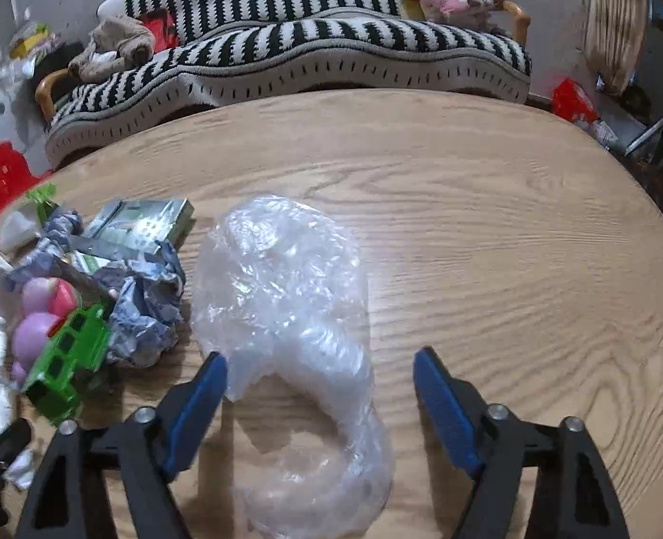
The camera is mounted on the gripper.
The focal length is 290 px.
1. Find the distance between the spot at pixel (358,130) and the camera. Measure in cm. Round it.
25 centimeters
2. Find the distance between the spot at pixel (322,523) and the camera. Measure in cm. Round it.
8 centimeters
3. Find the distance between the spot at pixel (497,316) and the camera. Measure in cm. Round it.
13 centimeters
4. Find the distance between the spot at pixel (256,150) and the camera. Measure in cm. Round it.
23 centimeters
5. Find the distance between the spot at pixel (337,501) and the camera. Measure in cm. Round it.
9 centimeters
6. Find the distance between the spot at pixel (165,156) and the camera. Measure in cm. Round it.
25 centimeters
